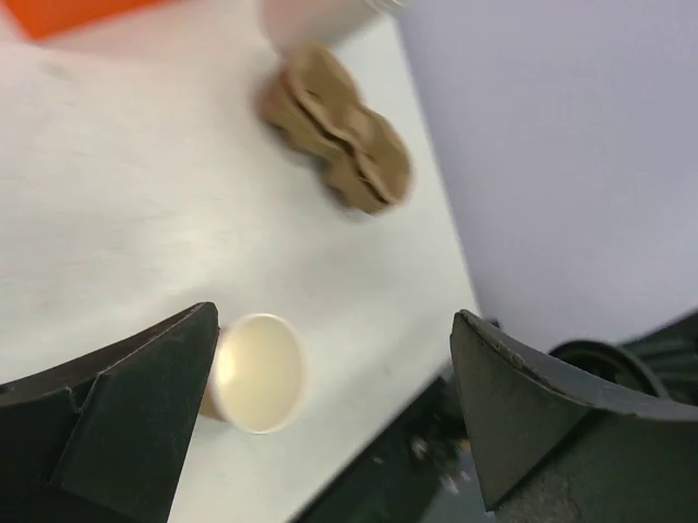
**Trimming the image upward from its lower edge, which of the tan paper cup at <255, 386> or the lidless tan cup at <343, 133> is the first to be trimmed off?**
The tan paper cup

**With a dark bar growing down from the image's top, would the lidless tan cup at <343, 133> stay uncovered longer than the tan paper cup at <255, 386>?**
No

